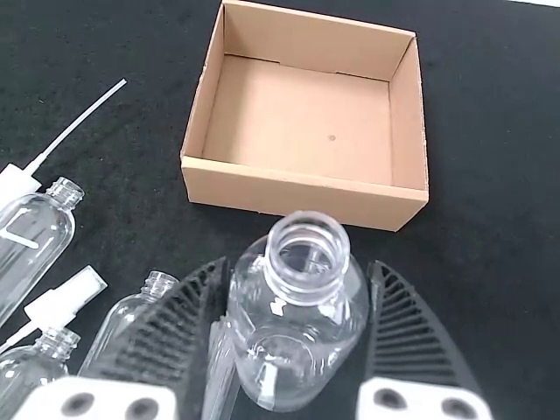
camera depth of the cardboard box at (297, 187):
23.5 cm.
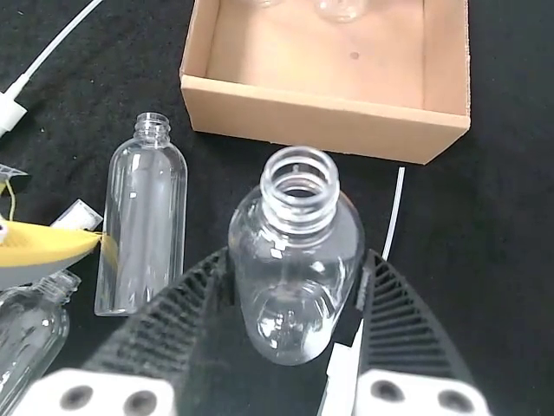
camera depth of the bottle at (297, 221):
10.6 cm.
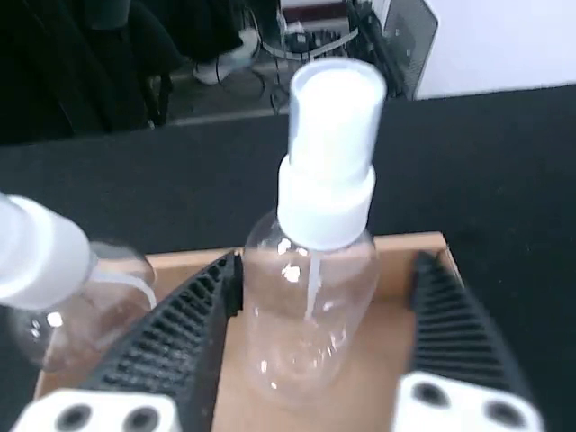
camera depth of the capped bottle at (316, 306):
12.3 cm.
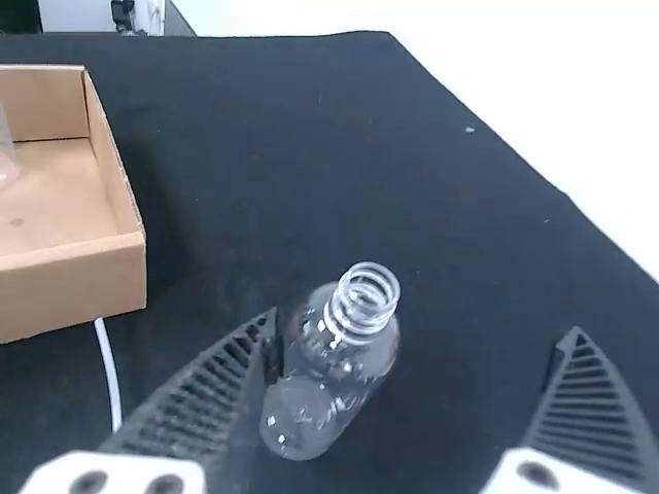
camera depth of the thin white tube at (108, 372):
20.9 cm.
